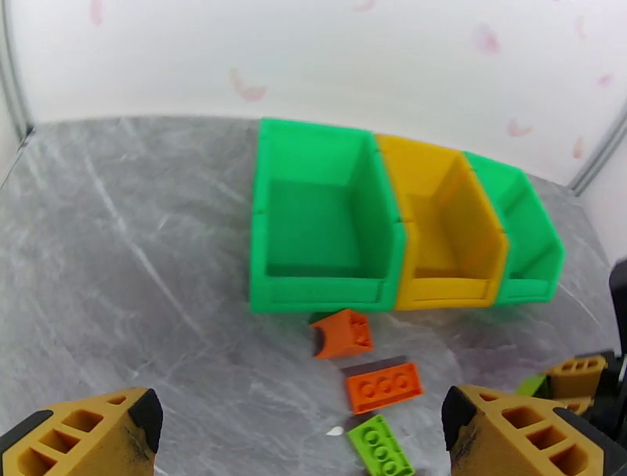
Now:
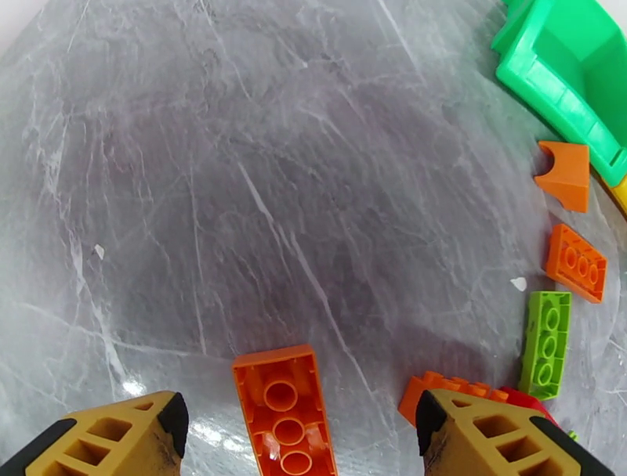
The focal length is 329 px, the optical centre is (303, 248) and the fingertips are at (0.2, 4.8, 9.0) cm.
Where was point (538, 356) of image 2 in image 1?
[376, 463]
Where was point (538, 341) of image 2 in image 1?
[371, 455]
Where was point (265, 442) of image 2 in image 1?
out of view
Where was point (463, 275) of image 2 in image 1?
[288, 452]
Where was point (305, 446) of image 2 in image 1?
out of view
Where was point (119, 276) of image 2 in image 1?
out of view
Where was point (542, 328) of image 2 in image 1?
[369, 446]
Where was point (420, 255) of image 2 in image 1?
[254, 456]
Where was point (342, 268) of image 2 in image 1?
out of view
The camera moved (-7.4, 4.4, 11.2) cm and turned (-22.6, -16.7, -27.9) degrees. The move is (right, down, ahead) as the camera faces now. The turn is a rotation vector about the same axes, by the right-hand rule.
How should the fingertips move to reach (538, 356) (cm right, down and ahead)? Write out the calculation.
Same point in image 1: (376, 463)
Lens distortion: too large to triangulate
Depth: about 14.1 cm
Right of the camera: about 13.4 cm
Down from the camera: about 6.2 cm
Offset = (right, down, depth) - fingertips = (13.4, 6.2, 14.1) - (0.2, 4.8, 9.0) = (13.2, 1.4, 5.1) cm
Is that point where the fingertips would close? no
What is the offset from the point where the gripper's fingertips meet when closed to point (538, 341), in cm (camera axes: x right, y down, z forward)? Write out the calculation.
Same point in image 1: (371, 455)
Lens distortion: too large to triangulate
Depth: about 14.2 cm
Right of the camera: about 13.4 cm
Down from the camera: about 5.3 cm
Offset = (right, down, depth) - fingertips = (13.4, 5.3, 14.2) - (0.2, 4.8, 9.0) = (13.2, 0.5, 5.2) cm
Is that point where the fingertips would close? no
